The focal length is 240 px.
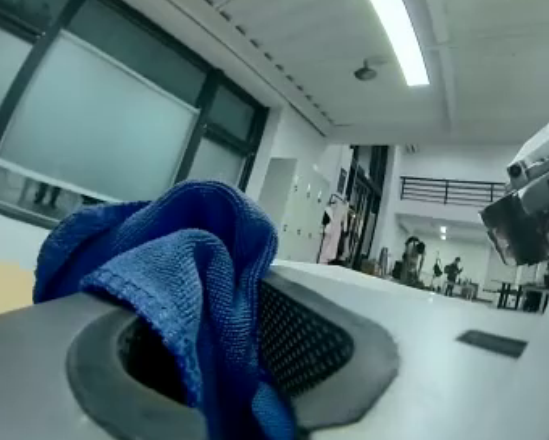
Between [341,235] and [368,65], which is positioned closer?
[368,65]

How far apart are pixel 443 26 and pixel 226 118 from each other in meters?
2.531

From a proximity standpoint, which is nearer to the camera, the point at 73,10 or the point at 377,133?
the point at 73,10

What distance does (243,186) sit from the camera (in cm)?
319.9

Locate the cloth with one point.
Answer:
[188,293]

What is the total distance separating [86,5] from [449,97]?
3.900 metres

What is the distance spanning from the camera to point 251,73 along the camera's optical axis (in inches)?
98.50

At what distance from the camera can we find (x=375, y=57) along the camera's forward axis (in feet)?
7.037

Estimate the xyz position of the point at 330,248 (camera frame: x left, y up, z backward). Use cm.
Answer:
(-92.0, -48.0, -420.7)

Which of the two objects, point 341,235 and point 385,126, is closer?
point 385,126

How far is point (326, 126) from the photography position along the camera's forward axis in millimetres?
3936

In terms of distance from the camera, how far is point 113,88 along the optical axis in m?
1.735

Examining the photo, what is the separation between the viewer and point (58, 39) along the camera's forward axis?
1.200m

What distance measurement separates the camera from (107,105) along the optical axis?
1748mm

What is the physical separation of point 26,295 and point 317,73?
3.220m

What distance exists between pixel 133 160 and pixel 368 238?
6786mm

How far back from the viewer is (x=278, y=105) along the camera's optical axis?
3136mm

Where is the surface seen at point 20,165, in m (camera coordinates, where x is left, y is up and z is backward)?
(2.053, 0.294, -1.326)
